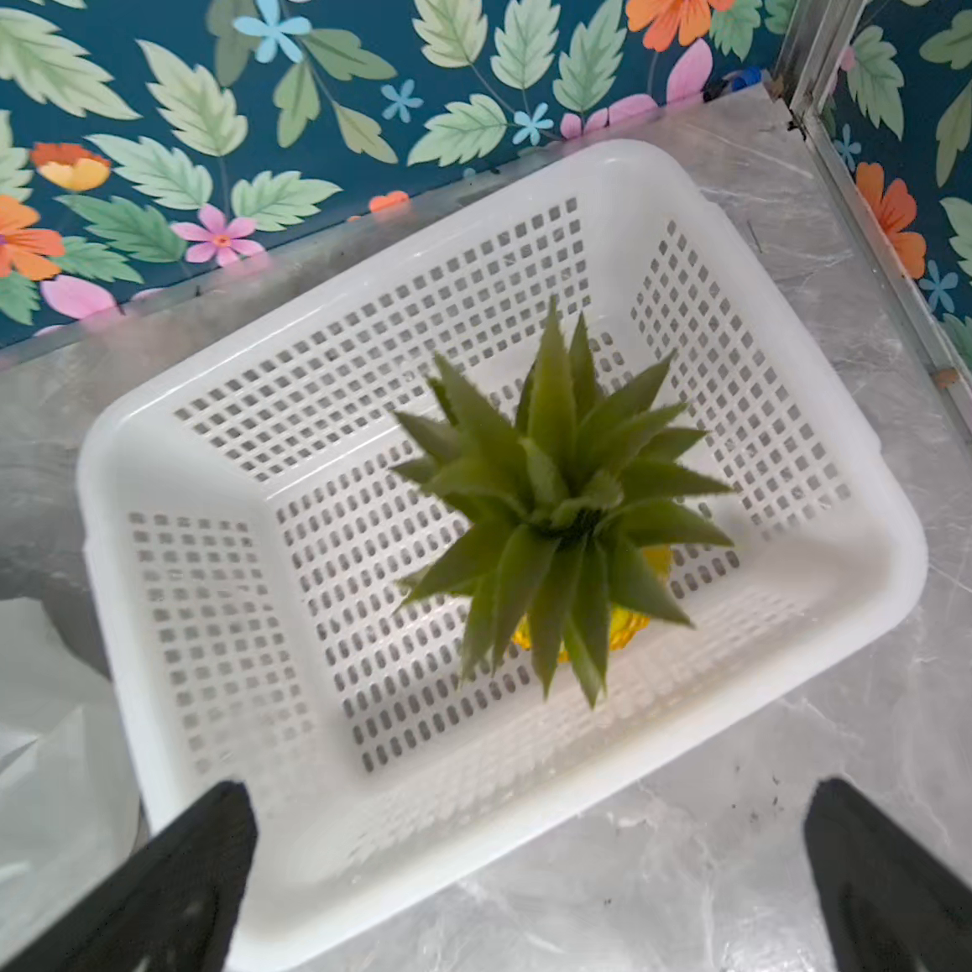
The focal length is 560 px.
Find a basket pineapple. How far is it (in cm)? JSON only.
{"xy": [563, 507], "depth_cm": 16.4}
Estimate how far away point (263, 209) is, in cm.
41.9
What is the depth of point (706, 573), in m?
0.342
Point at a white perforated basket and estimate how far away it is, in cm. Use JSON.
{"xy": [207, 593], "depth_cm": 31.7}
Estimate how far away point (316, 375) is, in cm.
33.0
